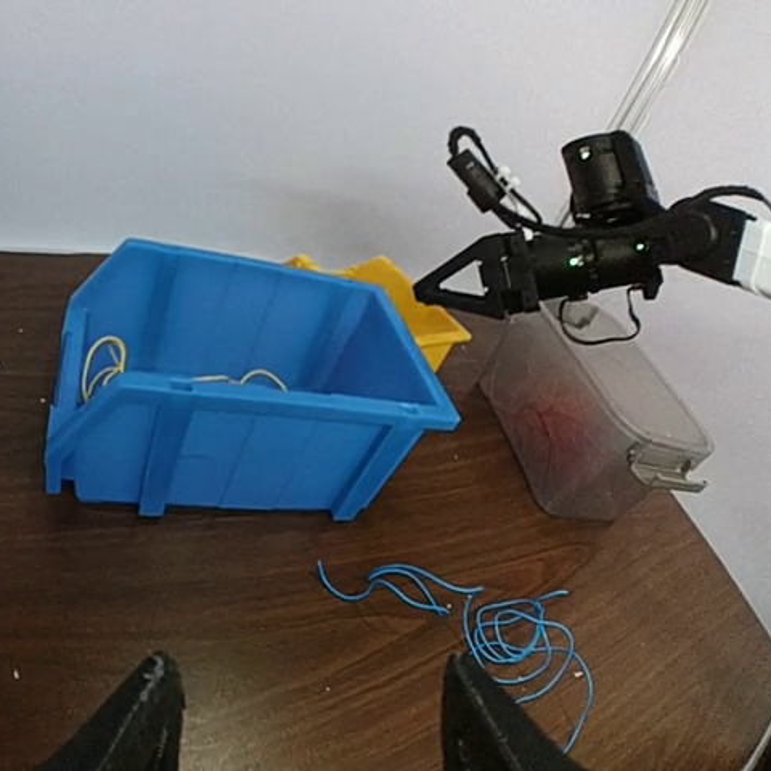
1. If the camera pans left, does the grey container at x=598, y=426 leave the frame later or earlier than whatever is at the centre right now?
Earlier
2. If you covered the half of the photo that does show the part of the blue plastic bin at x=158, y=440, which half would stay visible, left or right?
Right
3. Which direction, right or left, would you tug the blue plastic bin at x=158, y=440 to get it nearer the middle of the image?
Right
